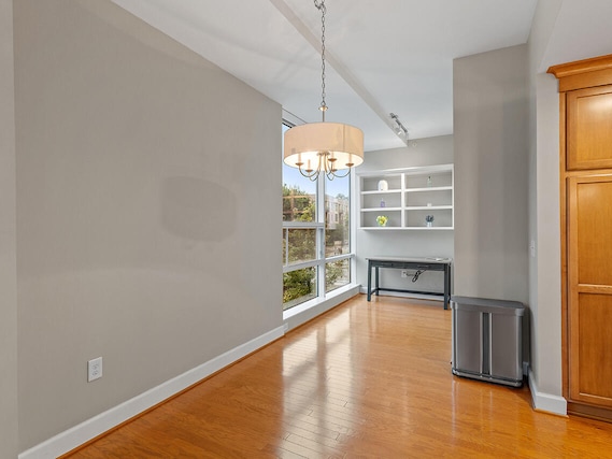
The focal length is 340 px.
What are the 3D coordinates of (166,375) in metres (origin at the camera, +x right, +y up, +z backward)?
(-1.06, -1.10, -2.55)

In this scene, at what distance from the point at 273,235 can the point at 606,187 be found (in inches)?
111

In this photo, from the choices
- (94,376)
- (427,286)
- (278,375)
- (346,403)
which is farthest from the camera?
(427,286)

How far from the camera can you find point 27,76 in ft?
5.73

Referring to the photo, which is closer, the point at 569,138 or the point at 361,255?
the point at 569,138

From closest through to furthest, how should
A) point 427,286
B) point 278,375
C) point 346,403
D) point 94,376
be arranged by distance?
point 94,376
point 346,403
point 278,375
point 427,286

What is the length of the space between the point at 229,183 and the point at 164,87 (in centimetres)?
97

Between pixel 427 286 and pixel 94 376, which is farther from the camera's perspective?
pixel 427 286

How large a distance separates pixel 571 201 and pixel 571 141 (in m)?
0.39

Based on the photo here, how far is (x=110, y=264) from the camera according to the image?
217 cm

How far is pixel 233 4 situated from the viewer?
2247mm

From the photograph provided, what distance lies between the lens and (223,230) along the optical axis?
10.2 feet

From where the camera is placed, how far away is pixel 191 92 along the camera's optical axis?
278 centimetres

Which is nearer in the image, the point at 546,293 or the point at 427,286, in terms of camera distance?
the point at 546,293

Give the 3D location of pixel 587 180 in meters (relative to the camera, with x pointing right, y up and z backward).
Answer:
(1.79, 0.32, -2.24)

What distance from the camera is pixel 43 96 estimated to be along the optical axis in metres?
1.82

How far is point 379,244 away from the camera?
20.6 feet

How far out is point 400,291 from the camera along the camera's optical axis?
19.7 ft

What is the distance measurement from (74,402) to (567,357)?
10.2 feet

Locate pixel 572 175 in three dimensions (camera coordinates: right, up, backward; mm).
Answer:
(1728, 349, -2274)

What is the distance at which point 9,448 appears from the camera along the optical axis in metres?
1.24

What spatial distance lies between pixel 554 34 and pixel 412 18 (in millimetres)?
931

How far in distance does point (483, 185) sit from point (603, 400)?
1.70 metres
